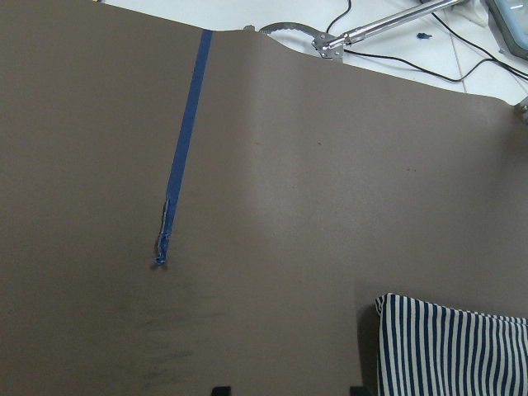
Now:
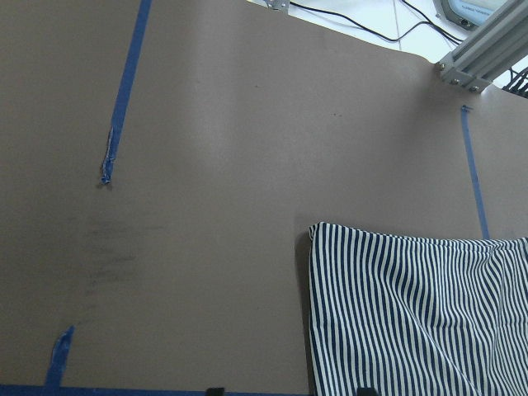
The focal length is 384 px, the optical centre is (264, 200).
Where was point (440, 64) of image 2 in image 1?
[521, 106]
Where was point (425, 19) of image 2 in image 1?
[488, 56]
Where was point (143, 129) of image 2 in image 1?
[199, 200]
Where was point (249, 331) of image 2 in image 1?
out of view
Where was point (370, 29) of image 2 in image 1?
[430, 70]
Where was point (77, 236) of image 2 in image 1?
[130, 328]
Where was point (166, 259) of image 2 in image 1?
[227, 353]
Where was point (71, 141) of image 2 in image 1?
[124, 217]
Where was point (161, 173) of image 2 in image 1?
[220, 249]
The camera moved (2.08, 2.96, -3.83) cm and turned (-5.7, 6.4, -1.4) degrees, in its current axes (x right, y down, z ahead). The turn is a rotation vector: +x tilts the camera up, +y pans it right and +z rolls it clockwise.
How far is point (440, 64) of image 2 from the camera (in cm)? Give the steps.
In image 1: (521, 106)
Lens distortion: small
Corrected for the turn = (521, 106) rotated by (5.7, -6.4, 1.4) degrees = (472, 78)
Shift in x = 472 - 440 = 32 px
Pixels from centre = 472 - 264 = 208 px
Depth = (focal length · move right - pixels from centre · move ahead) / shift = (384 · 2.08 - 208 · (-3.83)) / 32 = (798.72 - (-796.64)) / 32 = 1595.36 / 32 = 49.9 cm
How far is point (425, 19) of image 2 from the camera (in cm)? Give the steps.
In image 1: (488, 56)
Lens distortion: small
Corrected for the turn = (488, 56) rotated by (5.7, -6.4, 1.4) degrees = (445, 25)
Shift in x = 445 - 425 = 20 px
Pixels from centre = 445 - 264 = 181 px
Depth = (focal length · move right - pixels from centre · move ahead) / shift = (384 · 2.08 - 181 · (-3.83)) / 20 = (798.72 - (-693.23)) / 20 = 1491.95 / 20 = 74.6 cm
